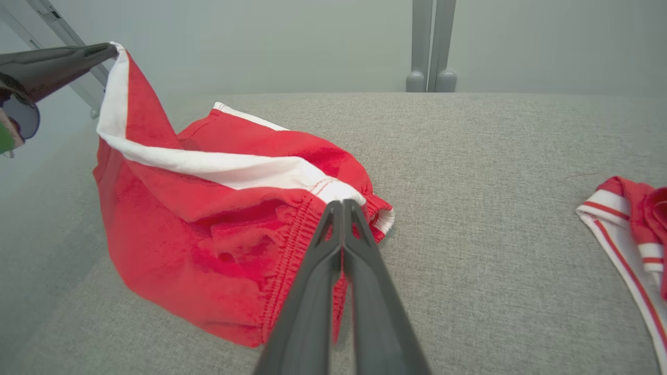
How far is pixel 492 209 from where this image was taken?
191mm

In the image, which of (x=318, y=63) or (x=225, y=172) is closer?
(x=225, y=172)

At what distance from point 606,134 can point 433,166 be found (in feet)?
0.546

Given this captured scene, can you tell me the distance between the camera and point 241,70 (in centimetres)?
68.8

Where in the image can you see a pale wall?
[313,41]

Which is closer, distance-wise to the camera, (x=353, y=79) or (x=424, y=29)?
(x=424, y=29)

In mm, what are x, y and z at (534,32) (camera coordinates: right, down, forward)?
(365, -277, 445)

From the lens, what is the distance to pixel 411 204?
20.6cm

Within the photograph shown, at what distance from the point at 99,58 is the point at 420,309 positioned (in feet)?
1.069

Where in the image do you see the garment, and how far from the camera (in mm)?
(198, 229), 179 mm

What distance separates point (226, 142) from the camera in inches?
11.68

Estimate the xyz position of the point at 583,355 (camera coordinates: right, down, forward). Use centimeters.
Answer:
(13.7, 9.2, 13.0)

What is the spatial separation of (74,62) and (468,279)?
342 millimetres

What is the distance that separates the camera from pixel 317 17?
53.0 centimetres

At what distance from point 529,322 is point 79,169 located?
52.0 centimetres

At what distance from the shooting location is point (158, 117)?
22.3 centimetres

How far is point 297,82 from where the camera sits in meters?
0.668

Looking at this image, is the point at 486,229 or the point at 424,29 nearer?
the point at 486,229

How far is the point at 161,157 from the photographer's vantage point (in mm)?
174
